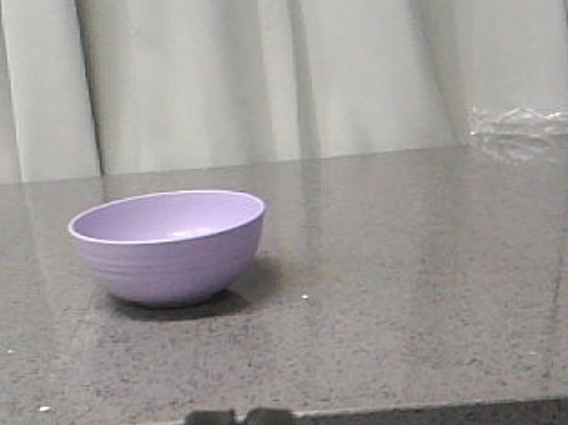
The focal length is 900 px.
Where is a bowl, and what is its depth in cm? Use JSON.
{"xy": [160, 247], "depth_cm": 54.7}
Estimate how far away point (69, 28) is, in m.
1.004
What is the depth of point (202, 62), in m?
1.030
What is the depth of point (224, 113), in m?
1.044
